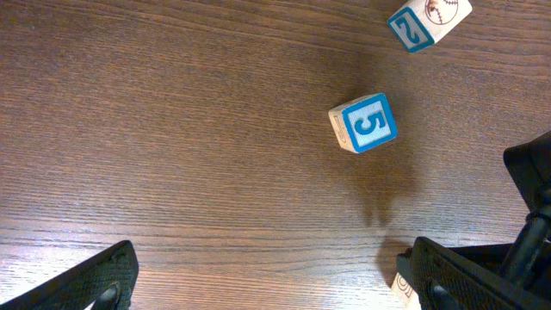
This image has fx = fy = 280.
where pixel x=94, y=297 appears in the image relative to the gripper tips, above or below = below
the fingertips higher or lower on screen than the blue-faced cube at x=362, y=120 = lower
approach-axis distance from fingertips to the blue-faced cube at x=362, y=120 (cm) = 9.6
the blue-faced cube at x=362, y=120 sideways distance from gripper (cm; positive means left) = -5.5
